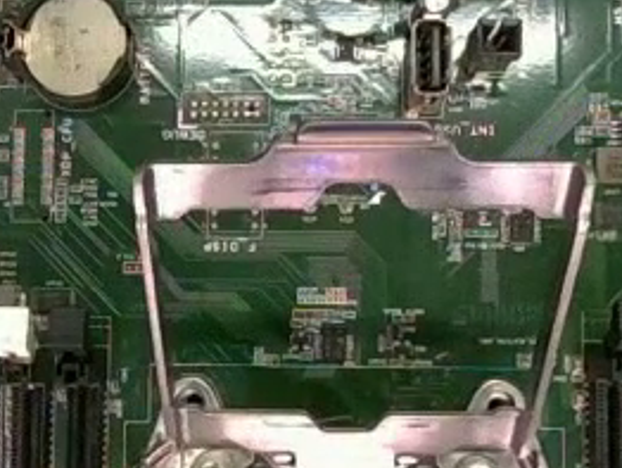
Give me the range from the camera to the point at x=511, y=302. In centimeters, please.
The point at x=511, y=302 sits about 17.5 cm away.
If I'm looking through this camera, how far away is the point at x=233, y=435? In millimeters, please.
It's 167 mm away.
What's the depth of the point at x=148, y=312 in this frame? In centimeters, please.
Maybe 16.3 cm.
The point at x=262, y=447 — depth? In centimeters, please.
About 16.7 cm from the camera.
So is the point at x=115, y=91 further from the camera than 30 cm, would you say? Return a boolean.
false
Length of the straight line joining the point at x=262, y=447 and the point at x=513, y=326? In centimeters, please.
Somewhere around 5.1 cm.
